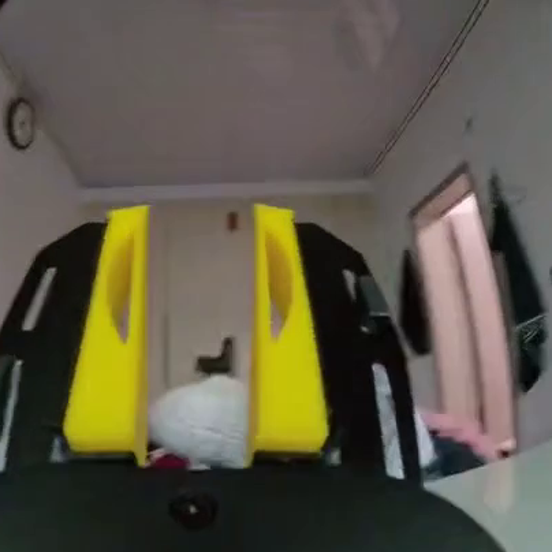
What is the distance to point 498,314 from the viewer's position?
2.582 metres

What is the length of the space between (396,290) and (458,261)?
0.713 meters

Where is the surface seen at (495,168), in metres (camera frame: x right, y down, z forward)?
(1.536, -0.661, 2.389)

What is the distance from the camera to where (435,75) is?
2.749 meters

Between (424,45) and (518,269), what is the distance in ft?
5.531

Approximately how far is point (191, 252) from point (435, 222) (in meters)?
2.318

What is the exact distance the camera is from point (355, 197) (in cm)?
415.2

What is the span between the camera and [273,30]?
2.122 m

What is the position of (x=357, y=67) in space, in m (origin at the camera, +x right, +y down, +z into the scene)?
(0.657, -1.501, 2.565)

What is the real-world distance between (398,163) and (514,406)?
7.736 ft

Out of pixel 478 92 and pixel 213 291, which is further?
pixel 213 291

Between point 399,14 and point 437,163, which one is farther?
point 437,163

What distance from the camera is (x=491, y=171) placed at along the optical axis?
2428 mm

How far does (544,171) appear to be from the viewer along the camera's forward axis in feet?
6.526

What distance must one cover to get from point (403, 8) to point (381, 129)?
4.371 feet

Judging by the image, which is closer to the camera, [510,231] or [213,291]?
[510,231]

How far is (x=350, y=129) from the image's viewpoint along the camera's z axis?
328.3 centimetres

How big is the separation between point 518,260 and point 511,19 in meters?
1.526

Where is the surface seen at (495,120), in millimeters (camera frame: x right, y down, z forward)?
(1549, -972, 2303)

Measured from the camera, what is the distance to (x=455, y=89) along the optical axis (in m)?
2.623

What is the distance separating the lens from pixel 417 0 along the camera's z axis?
201.7 centimetres
